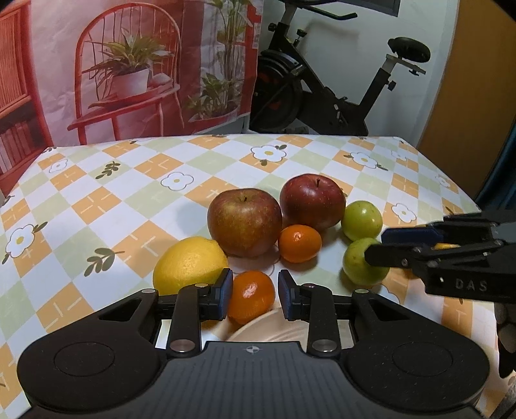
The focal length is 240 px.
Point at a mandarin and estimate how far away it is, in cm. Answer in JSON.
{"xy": [300, 243], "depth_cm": 21.2}
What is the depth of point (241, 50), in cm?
95.7
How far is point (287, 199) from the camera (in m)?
0.231
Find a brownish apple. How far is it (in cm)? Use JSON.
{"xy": [244, 219], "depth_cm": 19.4}
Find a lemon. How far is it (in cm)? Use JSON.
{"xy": [196, 259], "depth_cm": 16.3}
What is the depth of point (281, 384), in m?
0.046
